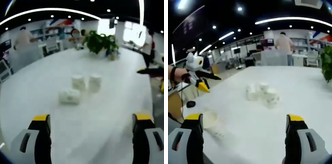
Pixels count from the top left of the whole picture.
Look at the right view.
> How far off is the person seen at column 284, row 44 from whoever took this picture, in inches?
Approximately 74.6 in
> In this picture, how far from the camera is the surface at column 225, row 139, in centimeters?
Approximately 18.5 cm
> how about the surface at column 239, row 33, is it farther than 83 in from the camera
Yep
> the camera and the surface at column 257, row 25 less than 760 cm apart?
Yep
